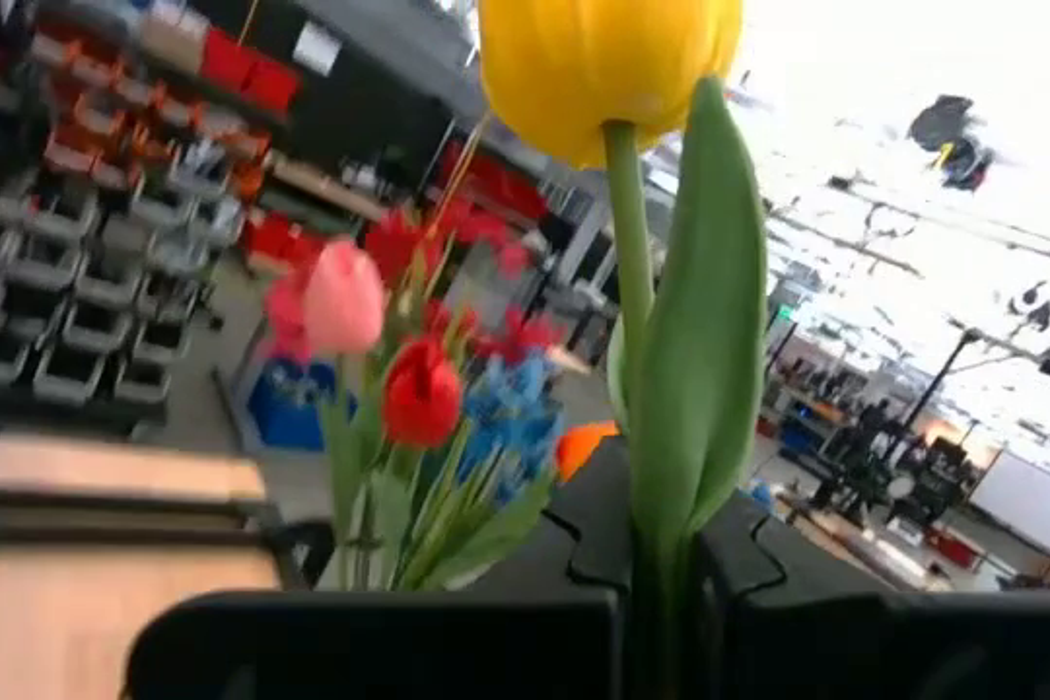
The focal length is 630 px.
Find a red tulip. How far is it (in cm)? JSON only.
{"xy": [422, 397], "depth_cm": 22.2}
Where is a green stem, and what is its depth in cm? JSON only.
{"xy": [617, 129], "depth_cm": 10.3}
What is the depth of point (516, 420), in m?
0.32
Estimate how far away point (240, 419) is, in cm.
258.8
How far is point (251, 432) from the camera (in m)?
2.58
